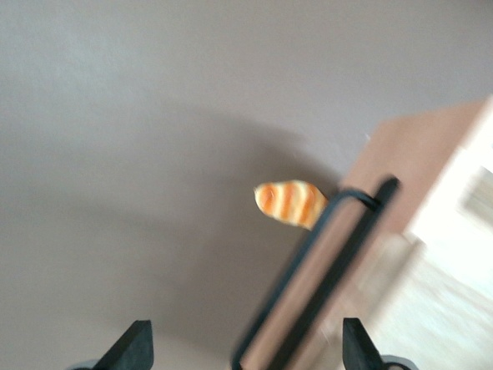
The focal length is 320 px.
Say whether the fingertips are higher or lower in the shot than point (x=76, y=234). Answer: Lower.
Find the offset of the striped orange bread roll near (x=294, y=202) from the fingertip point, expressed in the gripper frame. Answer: 49 mm right, then 7 mm up, then 299 mm forward.
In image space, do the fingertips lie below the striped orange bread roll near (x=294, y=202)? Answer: Yes.
